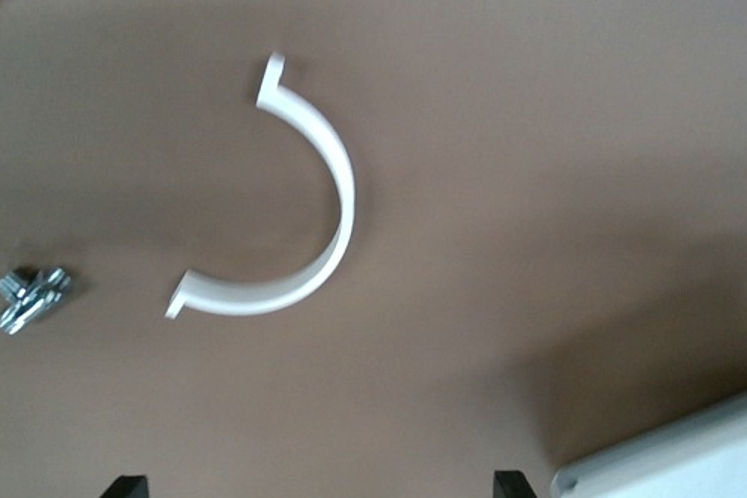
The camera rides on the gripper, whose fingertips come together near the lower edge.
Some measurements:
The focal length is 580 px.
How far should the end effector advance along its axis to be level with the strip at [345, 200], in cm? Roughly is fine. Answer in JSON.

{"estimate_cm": 23}

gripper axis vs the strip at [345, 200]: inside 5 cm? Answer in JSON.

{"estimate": false}

